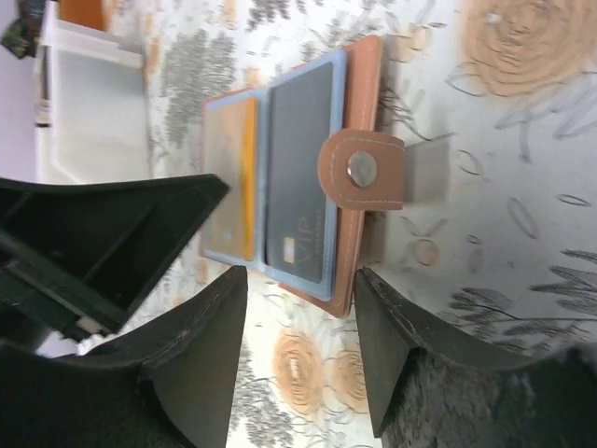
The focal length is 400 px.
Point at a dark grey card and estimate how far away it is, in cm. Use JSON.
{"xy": [299, 109], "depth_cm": 17.4}
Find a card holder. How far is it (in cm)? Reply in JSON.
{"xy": [270, 231], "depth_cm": 19.4}
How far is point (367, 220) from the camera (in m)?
0.16
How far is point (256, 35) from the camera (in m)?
0.23
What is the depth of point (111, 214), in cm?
18.0
